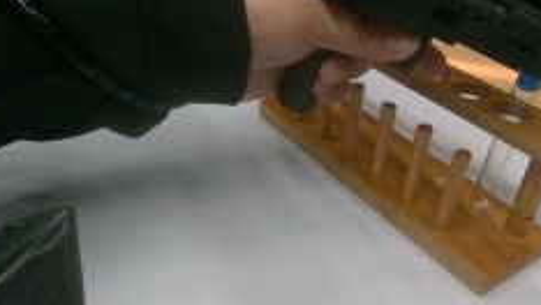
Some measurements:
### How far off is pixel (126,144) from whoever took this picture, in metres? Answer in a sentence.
Pixel (126,144) lies at roughly 0.409 m from the camera.

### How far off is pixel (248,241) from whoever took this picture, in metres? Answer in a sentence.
Pixel (248,241) lies at roughly 0.320 m from the camera.

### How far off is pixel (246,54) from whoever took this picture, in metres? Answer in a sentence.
Pixel (246,54) lies at roughly 0.273 m from the camera.

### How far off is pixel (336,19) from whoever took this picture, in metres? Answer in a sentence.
Pixel (336,19) lies at roughly 0.264 m from the camera.

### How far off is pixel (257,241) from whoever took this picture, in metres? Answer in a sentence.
Pixel (257,241) lies at roughly 0.320 m from the camera.

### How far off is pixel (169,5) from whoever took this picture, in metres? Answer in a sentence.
Pixel (169,5) lies at roughly 0.267 m from the camera.

